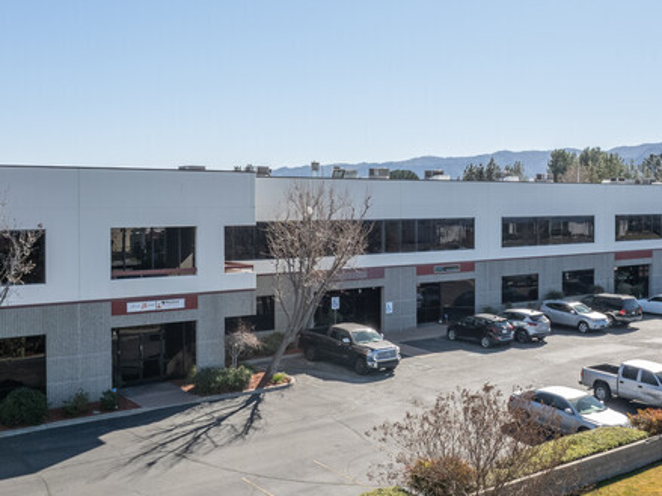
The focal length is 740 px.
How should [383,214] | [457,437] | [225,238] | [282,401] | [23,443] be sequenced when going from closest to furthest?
1. [457,437]
2. [23,443]
3. [282,401]
4. [225,238]
5. [383,214]

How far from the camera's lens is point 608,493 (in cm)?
1763

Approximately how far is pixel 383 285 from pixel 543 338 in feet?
27.7

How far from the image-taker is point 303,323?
3142cm

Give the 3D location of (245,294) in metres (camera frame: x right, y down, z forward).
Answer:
(-3.37, 1.83, 29.81)

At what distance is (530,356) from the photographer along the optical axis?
33.4 m

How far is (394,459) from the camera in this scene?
20.3 metres

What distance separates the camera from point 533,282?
146 ft

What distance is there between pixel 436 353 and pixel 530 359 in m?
4.28

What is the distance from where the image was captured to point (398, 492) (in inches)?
634

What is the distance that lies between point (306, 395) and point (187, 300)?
19.0 ft

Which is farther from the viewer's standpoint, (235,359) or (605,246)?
(605,246)

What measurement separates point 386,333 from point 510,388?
1205cm

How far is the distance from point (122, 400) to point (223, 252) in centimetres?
654

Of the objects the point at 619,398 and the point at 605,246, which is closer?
the point at 619,398

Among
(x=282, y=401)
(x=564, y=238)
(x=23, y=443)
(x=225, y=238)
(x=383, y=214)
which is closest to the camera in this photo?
(x=23, y=443)

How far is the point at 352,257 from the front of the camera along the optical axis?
30.5 meters

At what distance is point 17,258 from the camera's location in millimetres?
24076

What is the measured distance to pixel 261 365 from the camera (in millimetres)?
32916

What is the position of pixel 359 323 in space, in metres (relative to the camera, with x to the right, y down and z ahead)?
(1.53, 3.85, 38.30)

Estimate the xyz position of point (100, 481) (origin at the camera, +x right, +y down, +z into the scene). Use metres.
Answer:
(-5.85, 5.93, 19.58)

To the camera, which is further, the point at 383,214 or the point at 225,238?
the point at 383,214

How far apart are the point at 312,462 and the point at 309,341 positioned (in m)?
14.0
